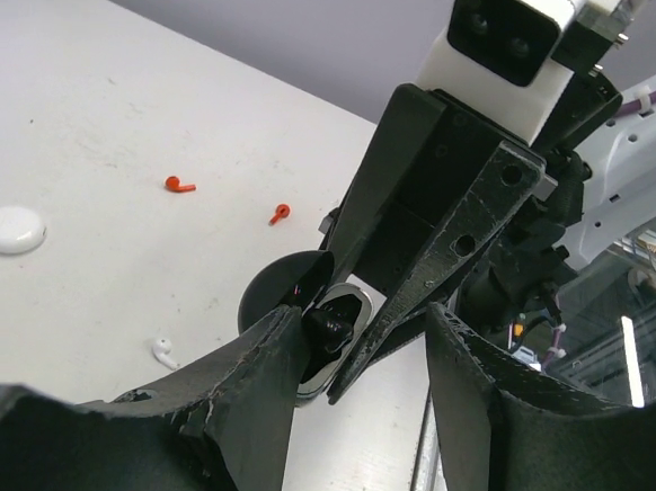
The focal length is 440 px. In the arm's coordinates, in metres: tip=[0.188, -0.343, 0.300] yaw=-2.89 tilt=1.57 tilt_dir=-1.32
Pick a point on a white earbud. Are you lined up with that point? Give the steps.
White earbud: at (161, 346)
Going straight down, the gripper lands at: (351, 329)
Gap right in the picture: about -0.103 m
Gap up in the picture: about 0.108 m (measured parallel to the ground, though from here the point appears below the landing spot)
Picture right, in the arm's axes = (cos(yaw), sin(yaw)) = (cos(-2.89), sin(-2.89)) = (-0.969, -0.249)
Picture up, in the arm's axes = (-sin(yaw), cos(yaw)) = (0.249, -0.969)
Move = gap right * picture right + gap up * picture up = -0.103 * (-0.969, -0.249) + 0.108 * (0.249, -0.969) = (0.127, -0.079) m
Target = tip + move = (0.188, -0.343) + (0.127, -0.079) = (0.315, -0.422) m
Length of the move = sqrt(0.127^2 + (-0.079)^2) = 0.150 m
Lined up (within 0.02 m)? 0.150 >= 0.02, so no
